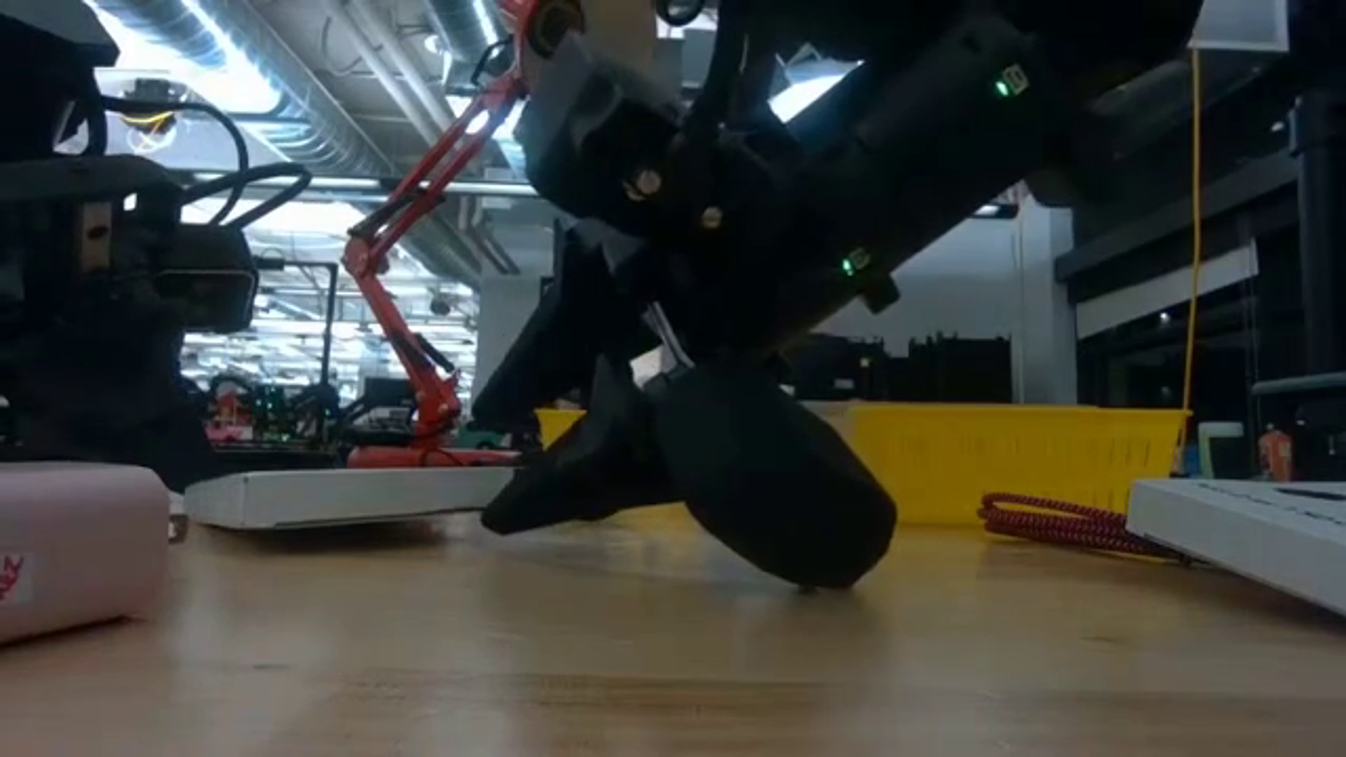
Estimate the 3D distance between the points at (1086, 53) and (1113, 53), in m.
0.008
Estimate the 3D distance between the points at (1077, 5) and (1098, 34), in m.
0.011
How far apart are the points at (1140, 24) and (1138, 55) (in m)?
0.009
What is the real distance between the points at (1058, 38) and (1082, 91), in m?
0.024
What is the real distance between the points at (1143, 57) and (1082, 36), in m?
0.024
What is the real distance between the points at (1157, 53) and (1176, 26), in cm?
1.4
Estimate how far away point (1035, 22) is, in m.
0.210
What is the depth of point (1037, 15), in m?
0.209
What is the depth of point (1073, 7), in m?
0.202
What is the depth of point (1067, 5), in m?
0.201
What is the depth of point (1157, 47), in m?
0.208
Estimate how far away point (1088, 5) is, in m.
0.205
